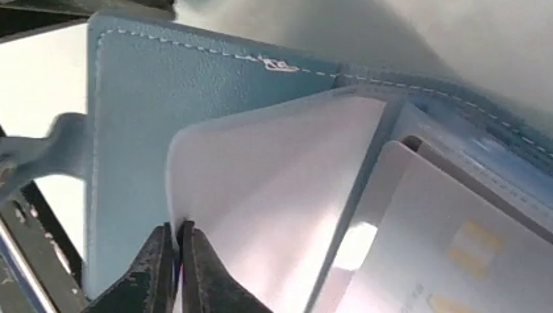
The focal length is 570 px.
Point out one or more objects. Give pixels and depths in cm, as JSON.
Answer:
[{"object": "grey credit card", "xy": [475, 279], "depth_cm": 13.1}, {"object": "pale rounded card", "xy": [278, 187], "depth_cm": 14.1}]

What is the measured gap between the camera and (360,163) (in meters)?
0.142

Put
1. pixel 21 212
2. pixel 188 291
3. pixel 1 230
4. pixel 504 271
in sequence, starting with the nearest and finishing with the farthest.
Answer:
1. pixel 188 291
2. pixel 504 271
3. pixel 21 212
4. pixel 1 230

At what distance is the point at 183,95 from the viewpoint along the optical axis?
134 mm

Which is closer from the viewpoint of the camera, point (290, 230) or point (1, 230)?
point (290, 230)

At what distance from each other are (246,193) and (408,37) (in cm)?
5.2

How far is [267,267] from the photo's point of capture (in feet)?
0.488

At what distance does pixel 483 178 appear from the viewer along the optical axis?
4.91 inches

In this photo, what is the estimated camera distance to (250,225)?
14.3cm

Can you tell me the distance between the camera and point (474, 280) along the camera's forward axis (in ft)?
0.432

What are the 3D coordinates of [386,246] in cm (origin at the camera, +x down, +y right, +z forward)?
(2.2, 2.6, 14.2)

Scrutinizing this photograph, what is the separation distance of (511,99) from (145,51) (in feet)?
0.262

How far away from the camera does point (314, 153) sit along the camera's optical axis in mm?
140

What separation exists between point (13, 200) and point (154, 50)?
209 millimetres

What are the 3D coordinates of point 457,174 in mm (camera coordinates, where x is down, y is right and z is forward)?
(4, 37, 128)

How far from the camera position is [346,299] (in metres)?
0.154

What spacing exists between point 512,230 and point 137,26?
0.299 feet
